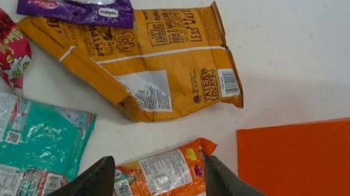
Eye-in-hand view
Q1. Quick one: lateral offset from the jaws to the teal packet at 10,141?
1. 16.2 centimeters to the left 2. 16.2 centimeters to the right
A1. 1. 16.2 centimeters to the left

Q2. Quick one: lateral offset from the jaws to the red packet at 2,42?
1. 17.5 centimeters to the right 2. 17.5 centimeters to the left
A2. 2. 17.5 centimeters to the left

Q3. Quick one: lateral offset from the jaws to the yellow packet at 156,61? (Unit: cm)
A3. 1.7 centimeters to the left

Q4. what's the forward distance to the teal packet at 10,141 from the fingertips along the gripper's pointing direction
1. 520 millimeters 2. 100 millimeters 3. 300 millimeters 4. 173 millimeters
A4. 2. 100 millimeters

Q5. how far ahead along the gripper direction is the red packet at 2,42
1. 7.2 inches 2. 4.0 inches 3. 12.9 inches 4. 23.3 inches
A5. 1. 7.2 inches

